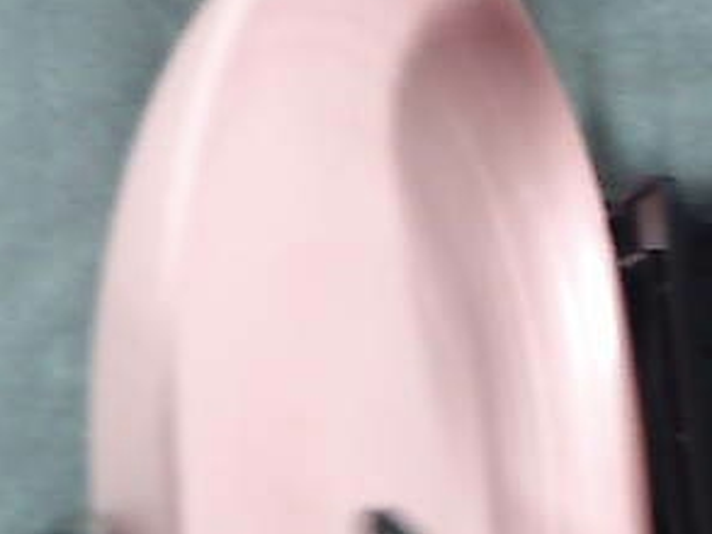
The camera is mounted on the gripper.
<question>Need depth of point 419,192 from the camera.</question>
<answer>230 millimeters</answer>
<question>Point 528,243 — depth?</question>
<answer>253 millimeters</answer>
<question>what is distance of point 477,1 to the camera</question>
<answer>231 millimeters</answer>
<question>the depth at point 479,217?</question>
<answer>248 millimeters</answer>
